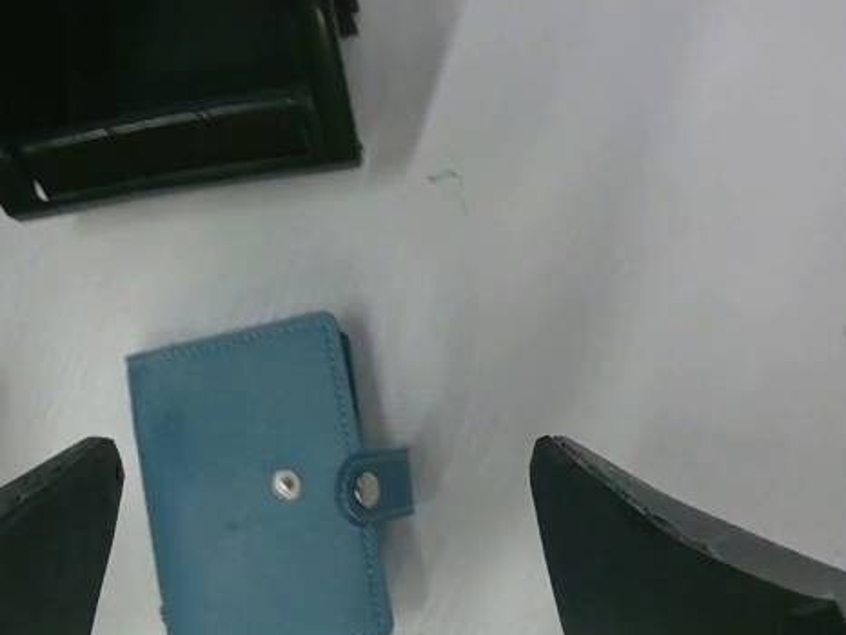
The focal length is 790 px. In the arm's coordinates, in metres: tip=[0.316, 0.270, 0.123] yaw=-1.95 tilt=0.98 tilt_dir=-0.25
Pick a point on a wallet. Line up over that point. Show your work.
Wallet: pixel (273, 496)
Going straight down, the gripper lands at: (391, 441)
Gap right in the image ≈ -0.036 m
Gap up in the image ≈ -0.018 m
Image right, in the arm's axes = (cos(yaw), sin(yaw)) = (cos(-1.95), sin(-1.95)) = (-0.370, -0.929)
Image up, in the arm's axes = (-sin(yaw), cos(yaw)) = (0.929, -0.370)
Move = gap right × image right + gap up × image up = -0.036 × (-0.370, -0.929) + (-0.018) × (0.929, -0.370) = (-0.003, 0.040) m
Target = tip + move = (0.316, 0.270) + (-0.003, 0.040) = (0.313, 0.310) m
Length of the move = √((-0.003)² + 0.040²) = 0.040 m
Lined up to begin with (within 0.02 m)? 0.040 ≥ 0.02, so no
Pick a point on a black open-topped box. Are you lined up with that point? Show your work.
Black open-topped box: pixel (127, 80)
Going straight down, the gripper lands at: (391, 441)
Gap right in the image ≈ -0.094 m
Gap up in the image ≈ 0.130 m
Image right, in the arm's axes = (cos(yaw), sin(yaw)) = (cos(-1.95), sin(-1.95)) = (-0.370, -0.929)
Image up, in the arm's axes = (-sin(yaw), cos(yaw)) = (0.929, -0.370)
Move = gap right × image right + gap up × image up = -0.094 × (-0.370, -0.929) + 0.130 × (0.929, -0.370) = (0.156, 0.039) m
Target = tip + move = (0.316, 0.270) + (0.156, 0.039) = (0.472, 0.309) m
Length of the move = √(0.156² + 0.039²) = 0.161 m
Lined up (within 0.02 m)? 0.161 ≥ 0.02, so no
